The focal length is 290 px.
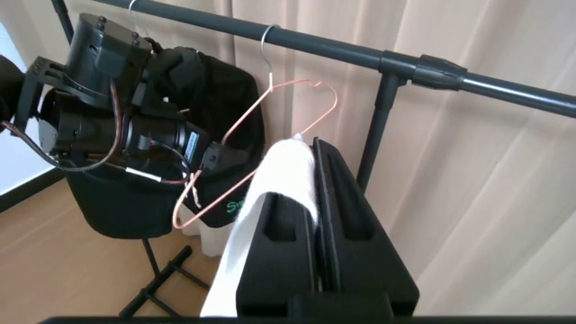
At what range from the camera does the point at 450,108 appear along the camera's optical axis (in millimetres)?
595

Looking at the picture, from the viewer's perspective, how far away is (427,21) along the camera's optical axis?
1.620 ft

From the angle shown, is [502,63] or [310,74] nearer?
[502,63]

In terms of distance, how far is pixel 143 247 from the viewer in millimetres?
1456

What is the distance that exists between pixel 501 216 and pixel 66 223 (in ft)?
6.170

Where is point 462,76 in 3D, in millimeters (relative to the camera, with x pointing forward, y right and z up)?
(297, 183, 88)

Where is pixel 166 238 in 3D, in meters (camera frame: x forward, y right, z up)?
(1.495, -0.605, -0.394)

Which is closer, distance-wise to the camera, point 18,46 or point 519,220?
point 519,220

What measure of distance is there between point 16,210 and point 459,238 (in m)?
2.083

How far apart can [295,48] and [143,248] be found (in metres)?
1.422

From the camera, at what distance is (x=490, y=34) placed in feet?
1.628

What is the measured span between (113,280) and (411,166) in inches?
53.32

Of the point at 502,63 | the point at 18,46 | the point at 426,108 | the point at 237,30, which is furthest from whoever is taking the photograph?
the point at 18,46

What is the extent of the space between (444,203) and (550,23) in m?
0.393

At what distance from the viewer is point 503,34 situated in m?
0.478

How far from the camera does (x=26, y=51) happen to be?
1.263m

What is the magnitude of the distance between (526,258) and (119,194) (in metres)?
0.923

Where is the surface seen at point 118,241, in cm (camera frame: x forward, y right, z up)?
(147.4, -84.6, -40.4)

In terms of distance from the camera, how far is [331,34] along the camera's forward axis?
1.995 ft

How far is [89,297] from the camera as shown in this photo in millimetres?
1249

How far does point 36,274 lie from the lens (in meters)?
1.310

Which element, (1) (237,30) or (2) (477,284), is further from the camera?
(2) (477,284)

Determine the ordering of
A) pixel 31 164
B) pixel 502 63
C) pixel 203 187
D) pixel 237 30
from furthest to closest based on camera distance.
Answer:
pixel 31 164 > pixel 203 187 > pixel 502 63 > pixel 237 30
